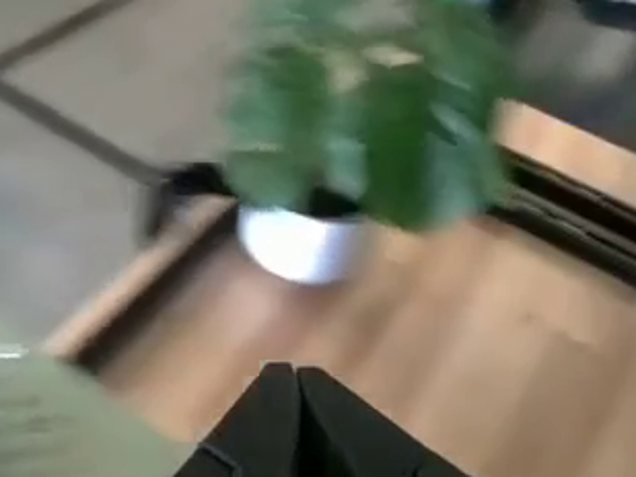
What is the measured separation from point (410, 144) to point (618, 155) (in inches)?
17.08

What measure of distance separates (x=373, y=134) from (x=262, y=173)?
0.222 feet

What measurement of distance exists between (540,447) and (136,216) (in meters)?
1.454

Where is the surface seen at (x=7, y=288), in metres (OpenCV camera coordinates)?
(-0.745, 0.119, 1.511)

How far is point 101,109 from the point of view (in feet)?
6.661

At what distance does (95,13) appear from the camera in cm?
238.9

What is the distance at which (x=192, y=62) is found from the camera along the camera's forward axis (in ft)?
7.509

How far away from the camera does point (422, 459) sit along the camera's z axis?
0.242ft

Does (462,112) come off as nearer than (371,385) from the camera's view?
Yes

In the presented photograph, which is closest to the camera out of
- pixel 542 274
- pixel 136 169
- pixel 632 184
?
pixel 542 274

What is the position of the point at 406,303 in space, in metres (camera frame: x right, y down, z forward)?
(0.067, 0.051, 0.531)

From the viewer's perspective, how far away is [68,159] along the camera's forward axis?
1858 millimetres

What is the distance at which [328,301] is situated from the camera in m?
0.517

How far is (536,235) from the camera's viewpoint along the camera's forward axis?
0.615m

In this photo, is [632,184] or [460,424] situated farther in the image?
[632,184]

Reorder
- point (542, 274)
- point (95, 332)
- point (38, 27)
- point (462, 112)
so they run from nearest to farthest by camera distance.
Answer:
1. point (462, 112)
2. point (95, 332)
3. point (542, 274)
4. point (38, 27)

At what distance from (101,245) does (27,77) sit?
769 millimetres

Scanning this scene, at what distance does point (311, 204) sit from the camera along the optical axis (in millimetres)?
466

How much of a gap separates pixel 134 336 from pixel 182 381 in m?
0.050

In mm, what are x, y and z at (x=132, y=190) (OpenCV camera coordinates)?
(-519, -135, 1826)

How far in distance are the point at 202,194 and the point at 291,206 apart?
17.7cm

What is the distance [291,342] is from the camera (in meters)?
0.484

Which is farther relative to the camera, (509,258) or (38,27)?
(38,27)
